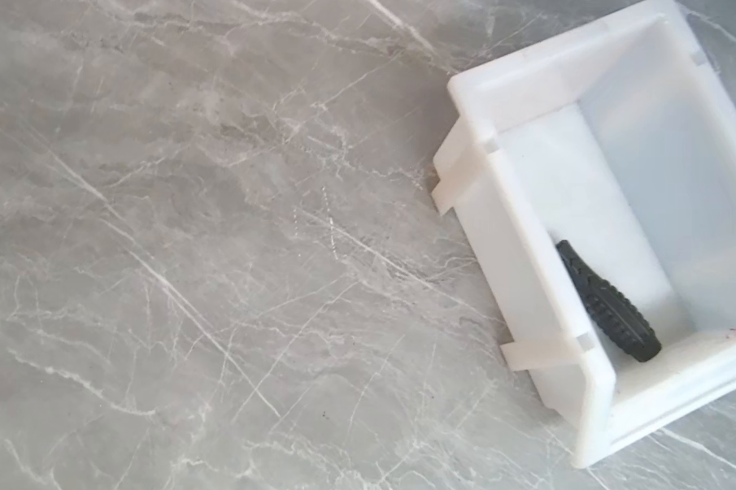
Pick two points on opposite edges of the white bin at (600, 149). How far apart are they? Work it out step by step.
True span ≈ 18.5 cm
Edge pixels: (528, 48), (711, 400)
Span in the image = √((711 - 528)² + (400 - 48)²) = 397 px
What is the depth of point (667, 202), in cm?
29.2
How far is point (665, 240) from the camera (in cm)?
30.2
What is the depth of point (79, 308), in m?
0.30
